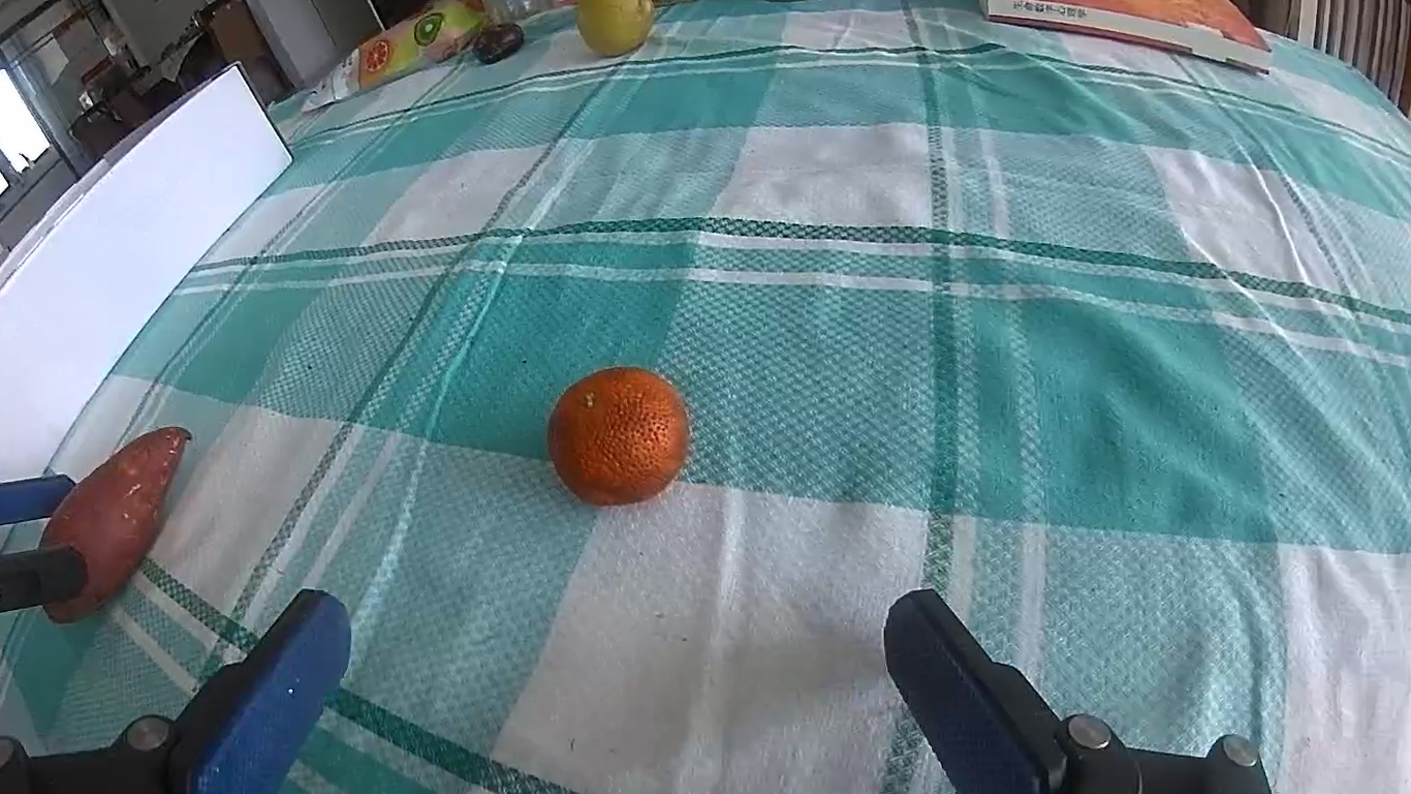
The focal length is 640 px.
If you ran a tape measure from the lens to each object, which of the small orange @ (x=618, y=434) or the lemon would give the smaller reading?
the small orange
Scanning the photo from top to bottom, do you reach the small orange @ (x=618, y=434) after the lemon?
yes
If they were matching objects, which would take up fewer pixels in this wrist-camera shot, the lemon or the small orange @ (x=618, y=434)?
the lemon
